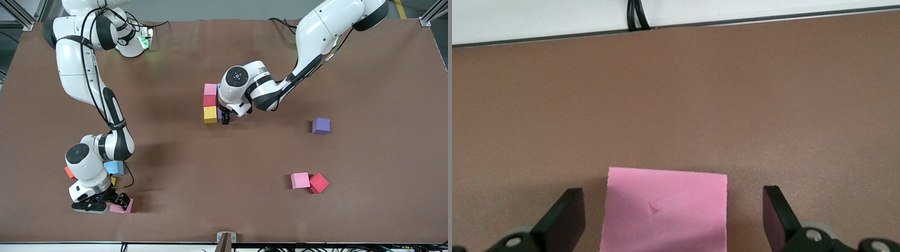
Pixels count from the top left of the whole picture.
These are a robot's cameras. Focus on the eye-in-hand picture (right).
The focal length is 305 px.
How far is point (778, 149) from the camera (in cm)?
21.6
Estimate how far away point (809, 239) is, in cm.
10.2
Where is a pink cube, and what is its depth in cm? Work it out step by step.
Location: (664, 221)
Edges: (604, 218), (726, 218)
Size in the image = 726 − 604 = 122 px
True size ≈ 6.2 cm
Depth = focal length × true size ÷ size in the image = 305 × 6.2 ÷ 122 = 15.5 cm
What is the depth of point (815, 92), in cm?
23.0
